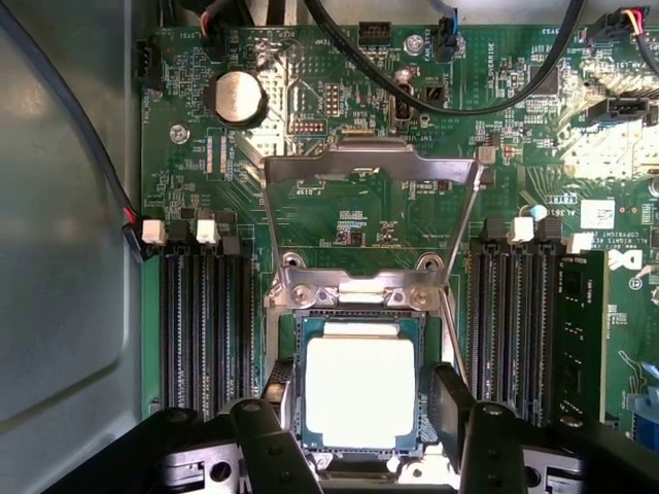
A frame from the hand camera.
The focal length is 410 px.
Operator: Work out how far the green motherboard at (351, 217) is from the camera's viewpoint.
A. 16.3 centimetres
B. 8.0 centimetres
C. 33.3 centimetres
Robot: A. 16.3 centimetres
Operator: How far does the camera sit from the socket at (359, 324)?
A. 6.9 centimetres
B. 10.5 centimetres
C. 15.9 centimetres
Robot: C. 15.9 centimetres
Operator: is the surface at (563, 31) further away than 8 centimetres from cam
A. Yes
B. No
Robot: A. Yes
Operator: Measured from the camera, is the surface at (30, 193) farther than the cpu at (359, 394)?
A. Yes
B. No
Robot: B. No
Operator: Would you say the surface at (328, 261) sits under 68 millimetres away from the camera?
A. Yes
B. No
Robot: B. No
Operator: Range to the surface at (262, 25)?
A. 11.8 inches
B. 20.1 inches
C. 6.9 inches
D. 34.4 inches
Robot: C. 6.9 inches
